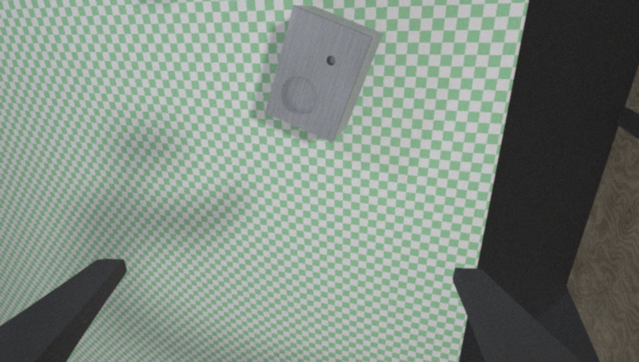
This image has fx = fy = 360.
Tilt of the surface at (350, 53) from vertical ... 90 deg
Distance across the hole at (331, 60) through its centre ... 0.8 cm
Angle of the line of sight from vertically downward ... 30 deg
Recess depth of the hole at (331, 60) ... 0.9 cm
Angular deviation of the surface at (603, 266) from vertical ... 0 deg
